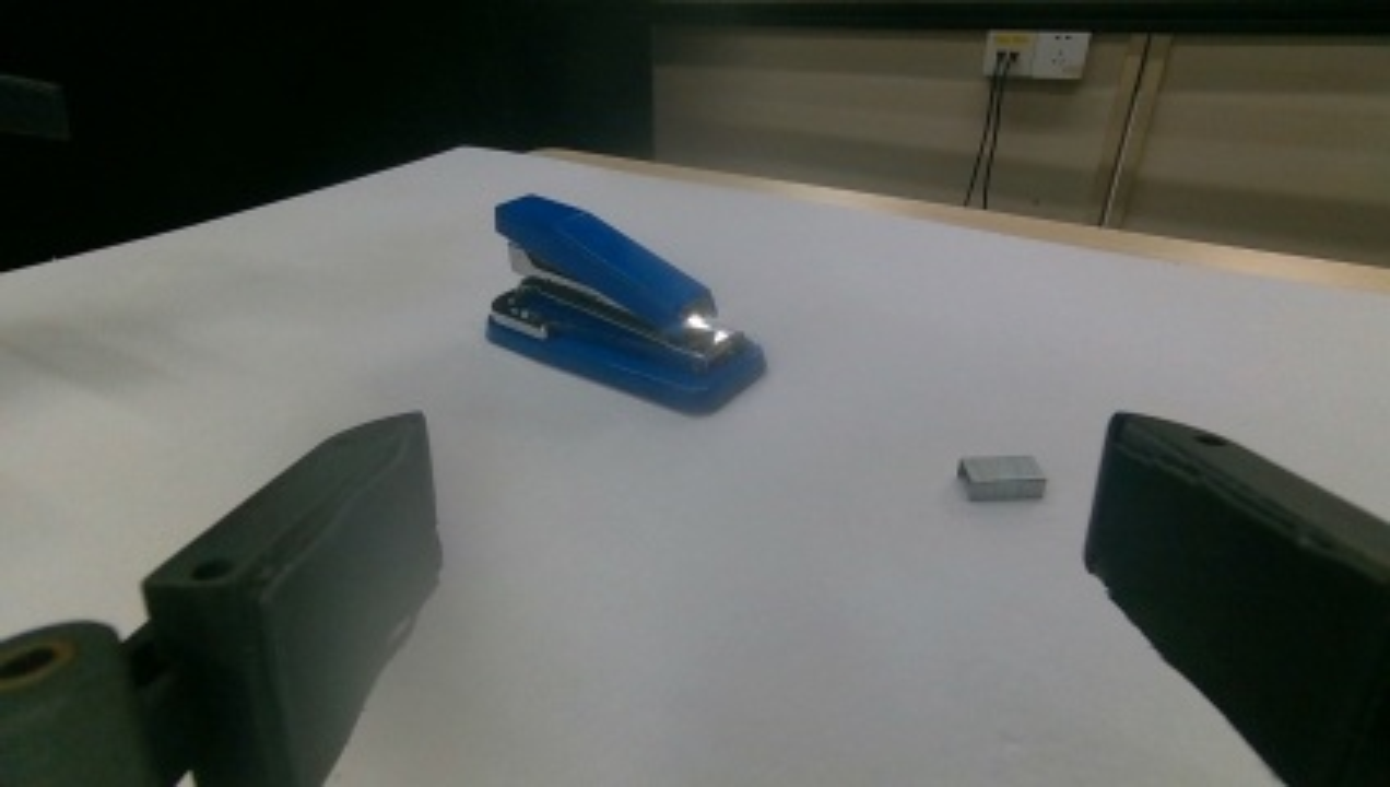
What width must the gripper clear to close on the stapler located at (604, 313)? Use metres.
About 0.057 m.
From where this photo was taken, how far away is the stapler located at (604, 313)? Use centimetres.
The camera is 30.4 cm from the stapler located at (604, 313).
